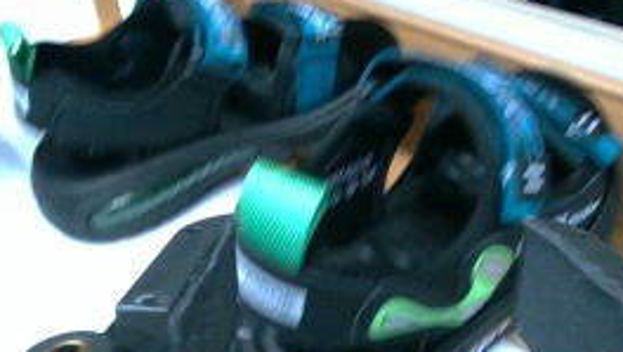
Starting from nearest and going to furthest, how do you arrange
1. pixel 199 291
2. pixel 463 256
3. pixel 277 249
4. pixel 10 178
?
pixel 199 291
pixel 277 249
pixel 463 256
pixel 10 178

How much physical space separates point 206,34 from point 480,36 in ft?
0.776

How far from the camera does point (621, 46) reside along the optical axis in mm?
411

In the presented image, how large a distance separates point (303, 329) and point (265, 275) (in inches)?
0.71

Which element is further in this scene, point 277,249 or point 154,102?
point 154,102

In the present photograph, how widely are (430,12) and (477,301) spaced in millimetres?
359

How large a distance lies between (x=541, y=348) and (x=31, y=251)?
22.2cm

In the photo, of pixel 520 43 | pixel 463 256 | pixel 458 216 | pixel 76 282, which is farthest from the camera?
pixel 520 43

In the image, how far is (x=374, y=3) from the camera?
0.445m

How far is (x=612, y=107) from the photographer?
1.029 ft

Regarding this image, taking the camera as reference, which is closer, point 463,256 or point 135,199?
point 463,256

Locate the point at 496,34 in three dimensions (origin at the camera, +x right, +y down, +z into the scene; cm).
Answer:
(15.2, -11.5, 42.3)

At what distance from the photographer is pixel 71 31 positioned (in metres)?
0.423

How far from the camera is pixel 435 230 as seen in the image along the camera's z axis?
0.637ft

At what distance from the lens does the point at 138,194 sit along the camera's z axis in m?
0.234

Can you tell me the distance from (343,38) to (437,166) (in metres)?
0.095

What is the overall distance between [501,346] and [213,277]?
0.490ft

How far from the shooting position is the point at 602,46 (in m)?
0.409

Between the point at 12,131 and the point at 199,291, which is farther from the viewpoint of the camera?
the point at 12,131

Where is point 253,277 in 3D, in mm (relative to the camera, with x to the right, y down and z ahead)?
(-16, 28, 138)

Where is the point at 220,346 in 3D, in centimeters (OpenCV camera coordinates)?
(-1.5, 2.8, 8.3)

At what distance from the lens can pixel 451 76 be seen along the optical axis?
179 mm

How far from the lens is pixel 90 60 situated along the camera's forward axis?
0.257 metres
